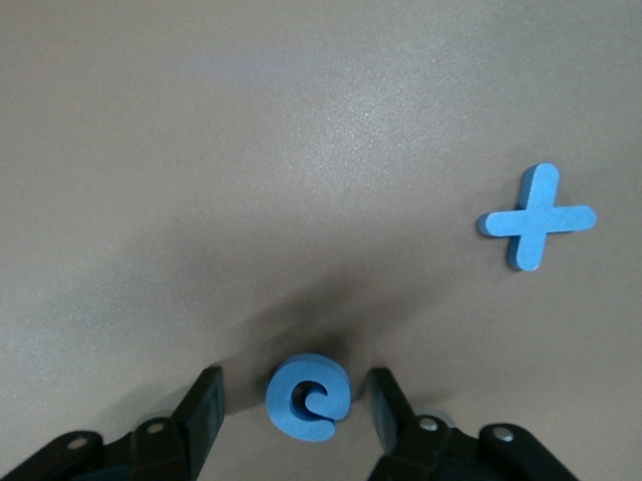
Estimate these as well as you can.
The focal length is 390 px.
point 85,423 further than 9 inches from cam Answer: No
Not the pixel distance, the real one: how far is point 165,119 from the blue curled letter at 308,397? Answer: 4.5 inches
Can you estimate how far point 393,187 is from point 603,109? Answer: 3.1 inches
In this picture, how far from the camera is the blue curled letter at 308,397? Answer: 5.7 inches
